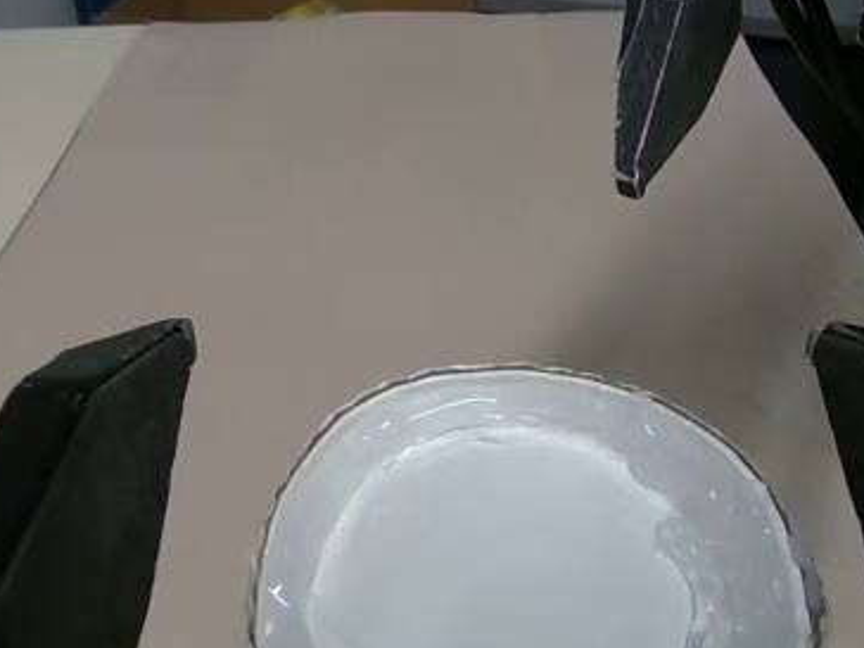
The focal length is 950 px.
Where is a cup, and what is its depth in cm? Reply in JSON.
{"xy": [532, 611], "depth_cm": 7.9}
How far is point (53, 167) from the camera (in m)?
0.484
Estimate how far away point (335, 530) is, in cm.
8.5
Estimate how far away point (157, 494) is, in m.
0.088
